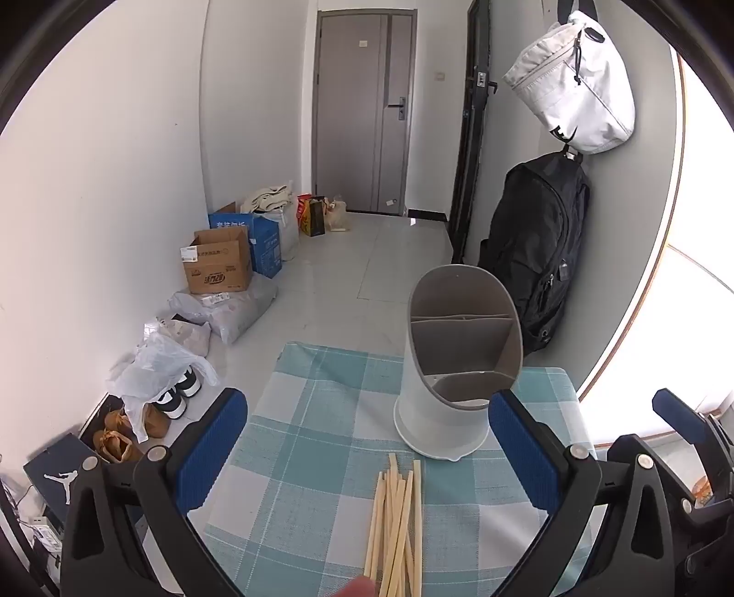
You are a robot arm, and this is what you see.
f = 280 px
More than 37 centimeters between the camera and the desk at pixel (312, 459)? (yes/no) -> no
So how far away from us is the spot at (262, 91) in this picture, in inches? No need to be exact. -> roughly 49 inches
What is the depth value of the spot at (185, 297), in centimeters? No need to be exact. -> roughly 96 centimeters
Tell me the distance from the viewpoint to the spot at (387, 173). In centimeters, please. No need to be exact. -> roughly 220 centimeters
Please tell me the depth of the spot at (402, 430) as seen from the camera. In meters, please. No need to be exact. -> roughly 0.28 meters
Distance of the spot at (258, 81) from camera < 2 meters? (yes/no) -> yes
